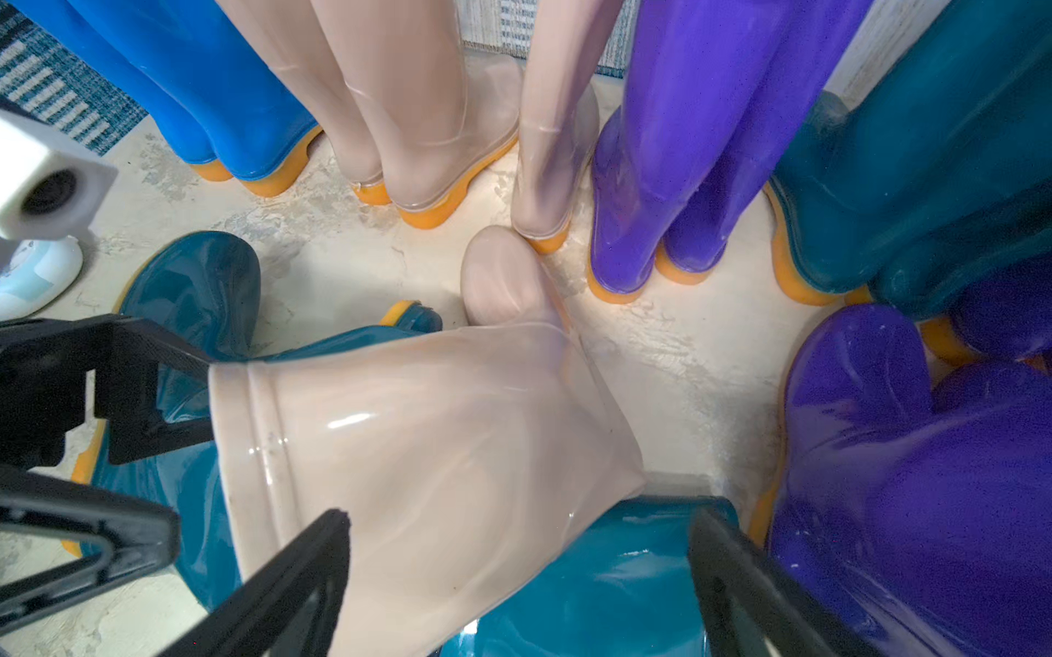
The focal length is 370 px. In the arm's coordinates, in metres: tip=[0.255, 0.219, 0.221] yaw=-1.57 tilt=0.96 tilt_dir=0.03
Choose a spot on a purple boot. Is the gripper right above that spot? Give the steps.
Purple boot: pixel (911, 530)
Spot straight below the gripper: (535, 539)
Error right in the image ~ 0.153 m
Error up in the image ~ 0.004 m
Image right, in the arm's axes = (cos(yaw), sin(yaw)) = (cos(-1.57), sin(-1.57)) = (0.001, -1.000)
Image up, in the arm's axes = (-sin(yaw), cos(yaw)) = (1.000, 0.001)
Move = error right * image right + error up * image up = 0.153 * (0.001, -1.000) + 0.004 * (1.000, 0.001) = (0.004, -0.153) m
New position = tip + move = (0.255, 0.219) + (0.004, -0.153) = (0.259, 0.066) m
Length of the move = sqrt(0.004**2 + (-0.153)**2) = 0.153 m
Lined up (within 0.02 m)? 0.153 >= 0.02, so no
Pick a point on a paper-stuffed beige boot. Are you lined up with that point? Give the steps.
Paper-stuffed beige boot: pixel (575, 23)
Spot straight below the gripper: (535, 539)
Error right in the image ~ 0.026 m
Error up in the image ~ 0.212 m
Image right, in the arm's axes = (cos(yaw), sin(yaw)) = (cos(-1.57), sin(-1.57)) = (0.001, -1.000)
Image up, in the arm's axes = (-sin(yaw), cos(yaw)) = (1.000, 0.001)
Move = error right * image right + error up * image up = 0.026 * (0.001, -1.000) + 0.212 * (1.000, 0.001) = (0.212, -0.026) m
New position = tip + move = (0.255, 0.219) + (0.212, -0.026) = (0.467, 0.193) m
Length of the move = sqrt(0.212**2 + (-0.026)**2) = 0.214 m
Lined up (within 0.02 m)? 0.214 >= 0.02, so no
